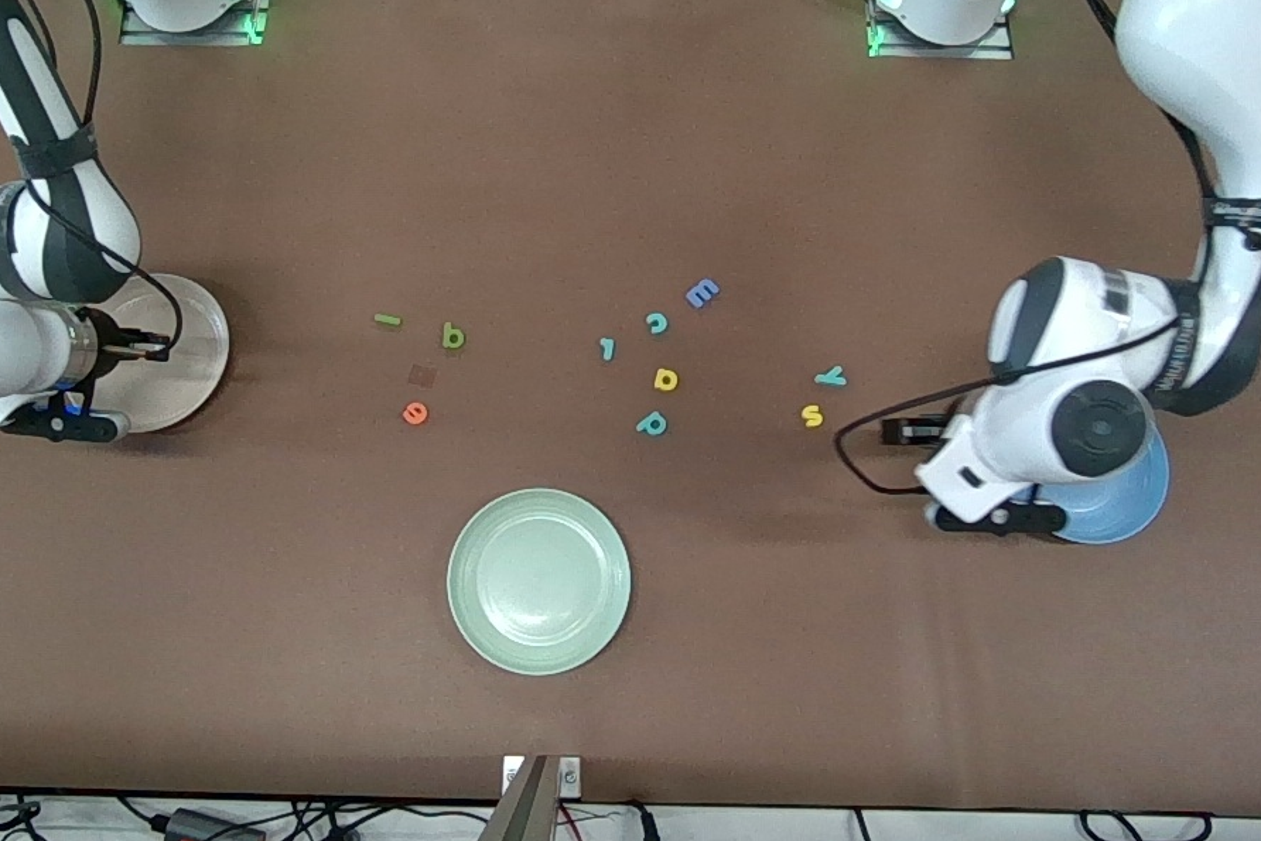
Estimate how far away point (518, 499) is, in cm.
104.1
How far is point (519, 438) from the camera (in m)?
1.085
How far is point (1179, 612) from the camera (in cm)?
102.0
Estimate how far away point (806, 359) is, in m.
1.116
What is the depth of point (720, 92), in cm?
123.8
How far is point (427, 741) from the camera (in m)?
0.978
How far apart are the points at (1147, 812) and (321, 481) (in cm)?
95.3
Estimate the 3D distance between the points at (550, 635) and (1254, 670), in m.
0.764
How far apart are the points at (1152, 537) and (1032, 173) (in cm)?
47.2
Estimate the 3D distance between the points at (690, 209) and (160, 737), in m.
0.862
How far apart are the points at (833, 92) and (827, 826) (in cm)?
89.4
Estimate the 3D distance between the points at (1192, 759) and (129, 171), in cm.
141.6
